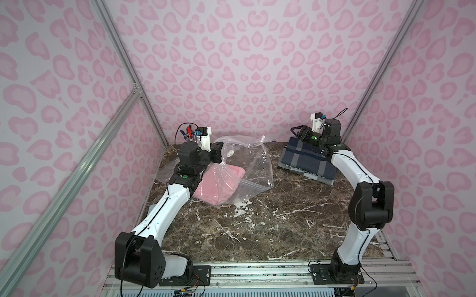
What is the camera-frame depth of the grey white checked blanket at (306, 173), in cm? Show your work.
Opposite edges: (278, 163), (333, 183)
Real span: about 31.5 cm
Span in pixels = sqrt((333 - 278)^2 + (183 - 163)^2) = 59 px
Focal length: about 190 px
Depth = focal length * real span / span in pixels = 190 * 31.5 / 59 = 101.4 cm
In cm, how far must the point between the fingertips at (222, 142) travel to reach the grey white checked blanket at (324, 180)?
60.9
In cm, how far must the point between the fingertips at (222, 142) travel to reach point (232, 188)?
19.6
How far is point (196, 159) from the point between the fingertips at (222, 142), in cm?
19.7
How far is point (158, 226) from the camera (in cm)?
44.8
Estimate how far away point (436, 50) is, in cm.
66.6
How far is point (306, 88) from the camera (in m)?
0.989
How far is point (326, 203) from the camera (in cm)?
95.8
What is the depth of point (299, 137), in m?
0.829
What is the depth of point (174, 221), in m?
0.898
